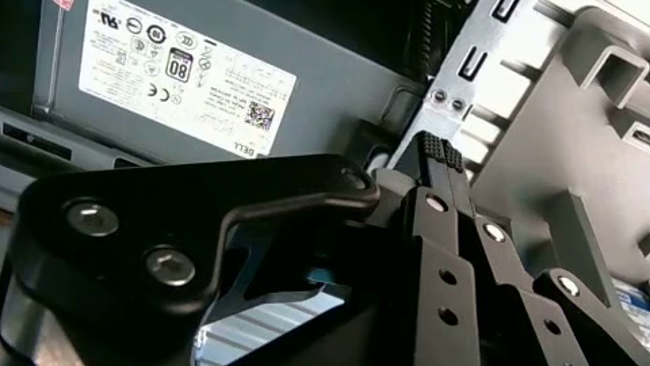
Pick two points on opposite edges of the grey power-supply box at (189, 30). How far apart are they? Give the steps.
Real size ≈ 14.5 cm
Edge pixels: (41, 30), (408, 30)
Size in the image = 408 − 41 = 367 px
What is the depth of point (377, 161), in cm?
20.3
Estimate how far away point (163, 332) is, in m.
0.069
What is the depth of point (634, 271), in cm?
43.0
